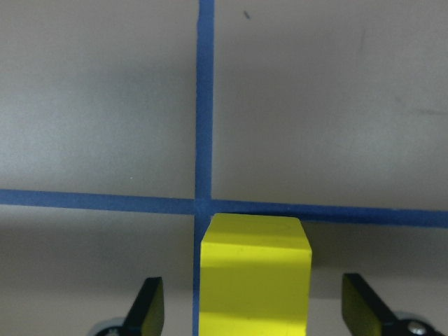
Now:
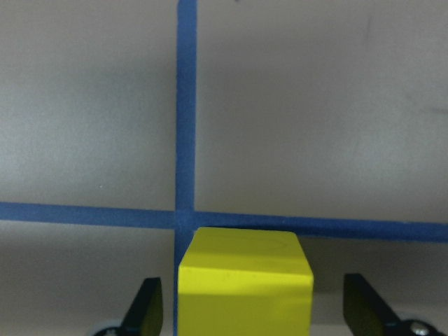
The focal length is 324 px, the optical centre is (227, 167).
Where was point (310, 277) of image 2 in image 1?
[309, 251]
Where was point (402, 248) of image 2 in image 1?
[393, 232]
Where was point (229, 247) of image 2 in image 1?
[242, 228]
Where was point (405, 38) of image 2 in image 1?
[395, 49]
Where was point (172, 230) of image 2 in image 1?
[192, 216]
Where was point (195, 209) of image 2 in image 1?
[212, 198]
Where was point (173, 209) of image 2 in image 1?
[193, 198]
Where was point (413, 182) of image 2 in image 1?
[402, 174]
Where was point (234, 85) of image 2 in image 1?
[246, 90]
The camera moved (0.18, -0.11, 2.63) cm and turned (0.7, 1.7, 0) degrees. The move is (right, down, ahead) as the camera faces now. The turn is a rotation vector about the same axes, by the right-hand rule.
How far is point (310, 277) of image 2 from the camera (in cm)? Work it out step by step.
Match in image 1: (309, 251)
Lens distortion: small
Corrected for the turn = (309, 251) rotated by (-0.7, -1.7, 0) degrees = (299, 255)
Disparity in y = 255 − 277 = -22 px
Pixels from centre = 255 − 167 = 88 px
Depth = (focal length × move down − pixels from centre × move ahead) / disparity = (324 × (-0.11) − 88 × 2.63) / (-22) = (-35.64 − 231.44) / (-22) = -267.08 / (-22) = 12.1 cm
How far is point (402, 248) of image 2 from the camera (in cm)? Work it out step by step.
Match in image 1: (393, 232)
Lens distortion: small
Corrected for the turn = (393, 232) rotated by (-0.7, -1.7, 0) degrees = (381, 235)
Disparity in x = 381 − 402 = -21 px
Pixels from centre = 381 − 227 = 154 px
Depth = (focal length × move right − pixels from centre × move ahead) / disparity = (324 × 0.18 − 154 × 2.63) / (-21) = (58.32 − 405.02) / (-21) = -346.7 / (-21) = 16.5 cm
